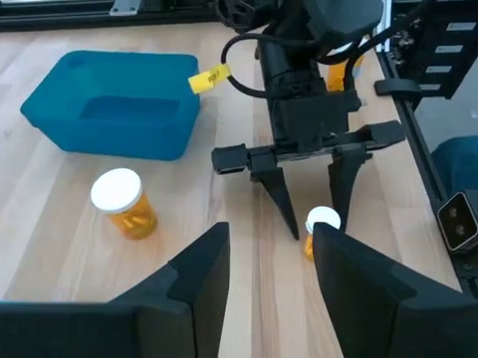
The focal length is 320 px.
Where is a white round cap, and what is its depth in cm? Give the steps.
Location: (116, 192)
Opposite edges: (98, 208), (135, 172)
Size in pixels = √((135 − 98)² + (208 − 172)²) = 52 px
Actual size ≈ 4.5 cm
Depth = focal length × actual size / size in pixels = 320 × 4.5 / 52 = 27.7 cm
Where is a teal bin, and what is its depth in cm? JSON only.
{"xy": [112, 104], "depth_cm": 45.1}
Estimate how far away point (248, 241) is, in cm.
32.0
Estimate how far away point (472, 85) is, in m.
1.650
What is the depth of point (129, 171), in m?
0.295
